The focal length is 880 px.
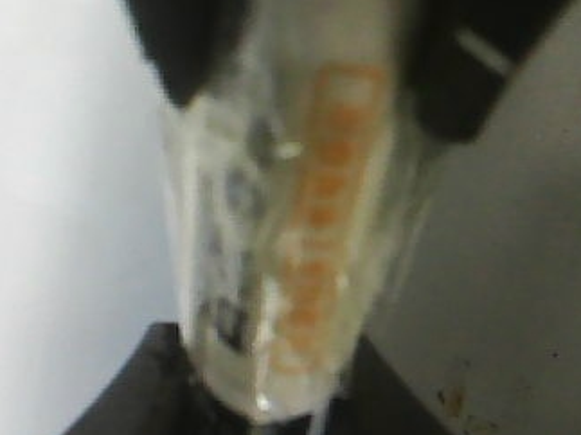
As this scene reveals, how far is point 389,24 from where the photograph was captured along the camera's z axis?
6.1 cm

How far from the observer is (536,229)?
1.035 meters

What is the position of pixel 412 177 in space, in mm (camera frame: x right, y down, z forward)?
(11, -4, 81)

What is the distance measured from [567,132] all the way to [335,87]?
1.009 metres

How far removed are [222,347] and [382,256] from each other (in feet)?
0.066

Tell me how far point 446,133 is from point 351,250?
0.015 metres

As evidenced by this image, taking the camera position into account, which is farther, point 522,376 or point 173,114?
point 522,376

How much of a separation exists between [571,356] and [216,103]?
1.028 meters

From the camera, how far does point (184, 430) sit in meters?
0.104

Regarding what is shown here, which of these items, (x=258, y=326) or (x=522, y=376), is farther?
(x=522, y=376)

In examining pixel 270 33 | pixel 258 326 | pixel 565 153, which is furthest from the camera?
pixel 565 153

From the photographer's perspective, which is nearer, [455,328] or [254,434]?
[254,434]

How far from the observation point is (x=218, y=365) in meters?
0.098

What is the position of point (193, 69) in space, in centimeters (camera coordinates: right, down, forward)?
(-0.8, -1.2, 7.2)

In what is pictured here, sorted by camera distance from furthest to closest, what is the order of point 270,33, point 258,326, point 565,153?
1. point 565,153
2. point 258,326
3. point 270,33

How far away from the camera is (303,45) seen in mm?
63

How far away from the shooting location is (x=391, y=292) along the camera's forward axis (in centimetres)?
107.8

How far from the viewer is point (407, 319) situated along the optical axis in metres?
1.076

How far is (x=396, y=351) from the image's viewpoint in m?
1.081

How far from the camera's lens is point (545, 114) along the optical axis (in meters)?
1.024

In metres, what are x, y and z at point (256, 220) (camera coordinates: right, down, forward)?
(-0.003, 0.000, 0.078)

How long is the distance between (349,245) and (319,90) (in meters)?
0.021
